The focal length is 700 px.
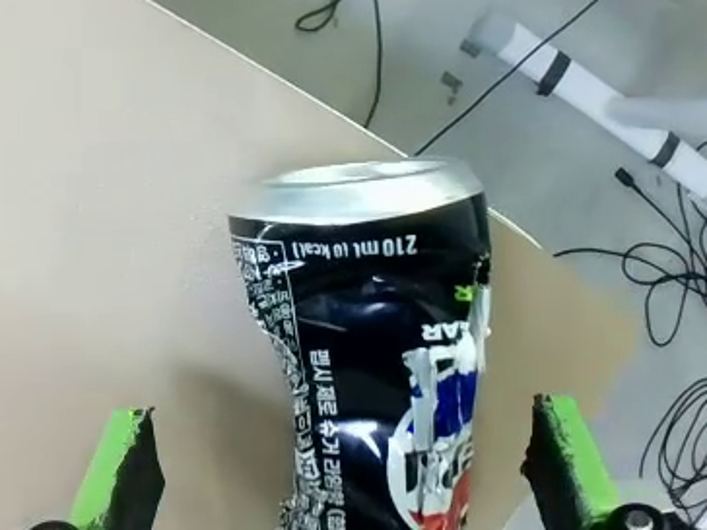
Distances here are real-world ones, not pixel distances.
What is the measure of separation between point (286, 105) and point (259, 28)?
900mm

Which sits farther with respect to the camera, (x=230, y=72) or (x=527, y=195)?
(x=527, y=195)

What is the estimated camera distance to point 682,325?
1.14 metres

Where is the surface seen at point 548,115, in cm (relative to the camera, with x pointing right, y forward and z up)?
(30.9, 105.6, 23.3)

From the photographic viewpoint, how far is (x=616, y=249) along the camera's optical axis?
1.11 metres

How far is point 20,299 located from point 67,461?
0.155ft

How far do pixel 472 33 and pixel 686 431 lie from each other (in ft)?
2.69

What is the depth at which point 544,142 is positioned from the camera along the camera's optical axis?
1063 millimetres

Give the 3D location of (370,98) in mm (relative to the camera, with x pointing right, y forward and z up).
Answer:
(26, 1032, 251)

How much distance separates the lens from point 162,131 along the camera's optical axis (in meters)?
0.16

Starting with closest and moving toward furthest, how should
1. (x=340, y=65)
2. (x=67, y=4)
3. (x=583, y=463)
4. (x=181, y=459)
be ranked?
(x=583, y=463)
(x=67, y=4)
(x=181, y=459)
(x=340, y=65)

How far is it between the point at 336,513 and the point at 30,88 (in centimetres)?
12.5

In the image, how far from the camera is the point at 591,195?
108.6 cm

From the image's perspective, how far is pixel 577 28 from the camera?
1030 mm

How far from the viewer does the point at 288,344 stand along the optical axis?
0.436 feet

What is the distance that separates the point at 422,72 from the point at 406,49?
4.3 cm

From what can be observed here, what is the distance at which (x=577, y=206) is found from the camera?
1.09m

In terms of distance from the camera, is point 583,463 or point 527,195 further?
point 527,195

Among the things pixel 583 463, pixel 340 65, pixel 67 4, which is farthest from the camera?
pixel 340 65

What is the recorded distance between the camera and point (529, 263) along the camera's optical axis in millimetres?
176

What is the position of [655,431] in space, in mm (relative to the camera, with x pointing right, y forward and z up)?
(555, 1182, -312)

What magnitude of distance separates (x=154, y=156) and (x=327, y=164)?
1.67 inches

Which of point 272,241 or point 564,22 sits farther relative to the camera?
point 564,22
